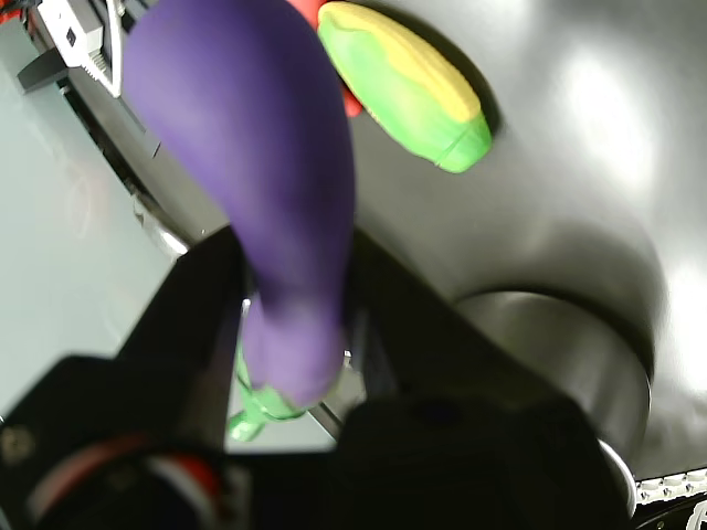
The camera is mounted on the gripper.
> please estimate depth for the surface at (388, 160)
In camera coordinates, the surface at (388, 160) has a depth of 30.4 cm.
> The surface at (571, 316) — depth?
The surface at (571, 316) is at a depth of 25.9 cm.
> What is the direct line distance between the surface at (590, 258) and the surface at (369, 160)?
As the crow flies, the surface at (590, 258) to the surface at (369, 160) is 15.8 cm.
